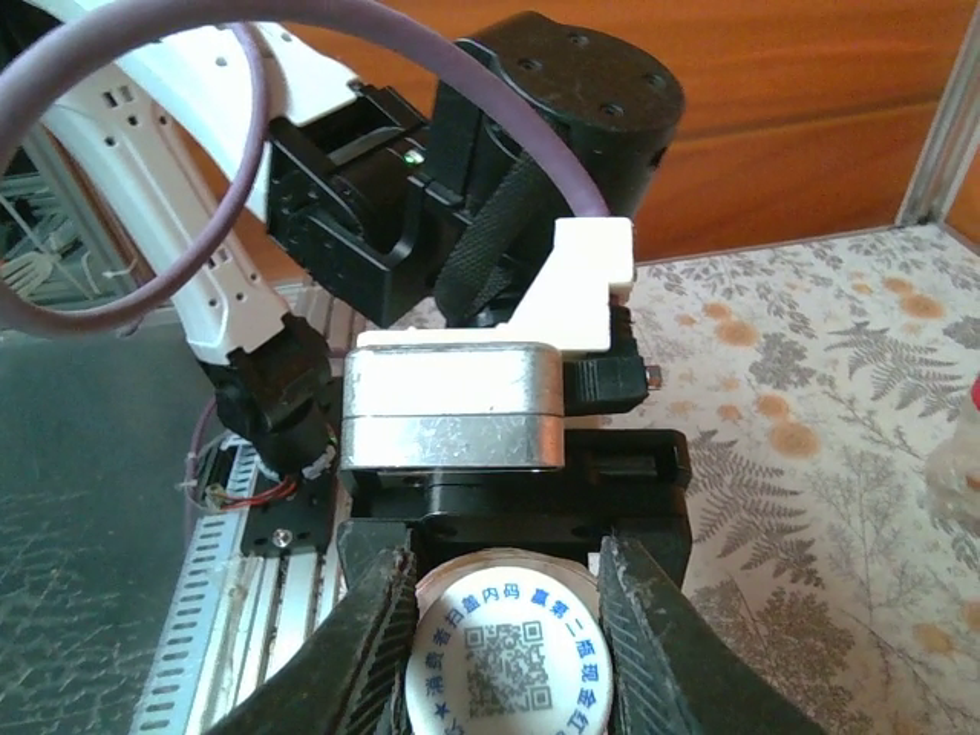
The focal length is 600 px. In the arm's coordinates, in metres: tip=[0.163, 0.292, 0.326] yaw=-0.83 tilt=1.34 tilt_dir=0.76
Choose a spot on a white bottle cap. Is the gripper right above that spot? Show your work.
White bottle cap: pixel (513, 660)
Spot straight below the gripper: below the image
Gap right in the image ~ 0.002 m
Gap up in the image ~ -0.015 m (measured parallel to the ground, though from here the point appears above the landing spot)
Image right, in the arm's axes = (cos(yaw), sin(yaw)) = (cos(-0.83), sin(-0.83)) = (0.675, -0.738)
Image up, in the arm's axes = (-sin(yaw), cos(yaw)) = (0.738, 0.675)
Move = gap right * image right + gap up * image up = 0.002 * (0.675, -0.738) + (-0.015) * (0.738, 0.675) = (-0.010, -0.012) m
Goal = tip + move = (0.163, 0.292) + (-0.010, -0.012) = (0.153, 0.280) m
Length of the move = sqrt((-0.010)**2 + (-0.012)**2) = 0.016 m
Lined up (within 0.02 m)? 0.016 < 0.02, so yes
